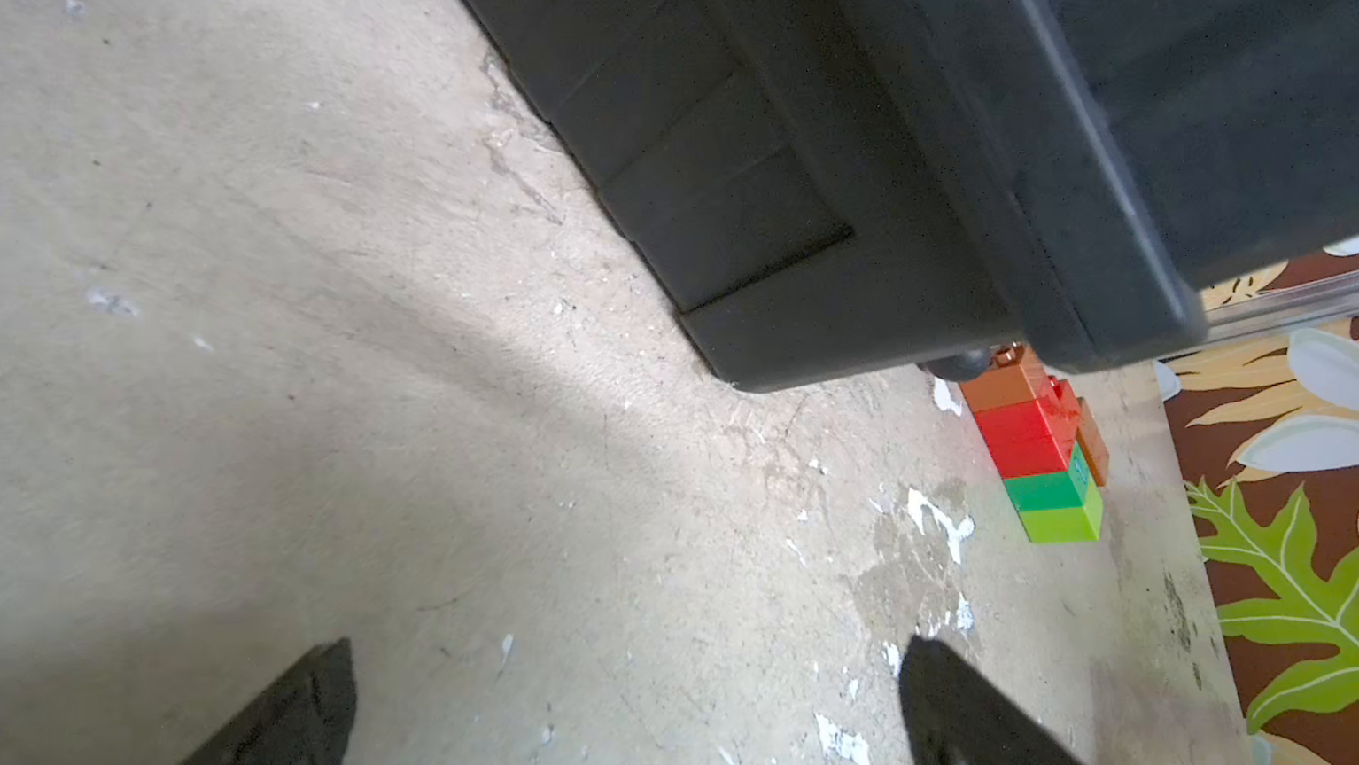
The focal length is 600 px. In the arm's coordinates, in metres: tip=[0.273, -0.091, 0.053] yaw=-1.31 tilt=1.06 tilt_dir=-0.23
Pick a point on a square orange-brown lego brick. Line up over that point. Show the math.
Square orange-brown lego brick: pixel (1016, 378)
Where the gripper would land: (501, 662)
Error right in the picture ≈ 0.259 m
Error up in the picture ≈ 0.110 m
Picture right, in the arm's axes = (cos(yaw), sin(yaw)) = (cos(-1.31), sin(-1.31)) = (0.258, -0.966)
Picture up, in the arm's axes = (-sin(yaw), cos(yaw)) = (0.966, 0.258)
Move = error right × picture right + error up × picture up = 0.259 × (0.258, -0.966) + 0.110 × (0.966, 0.258) = (0.173, -0.222) m
New position = tip + move = (0.273, -0.091) + (0.173, -0.222) = (0.446, -0.313) m
Distance to move = √(0.173² + (-0.222)²) = 0.281 m
Lined up already (within 0.02 m)? 0.281 ≥ 0.02, so no
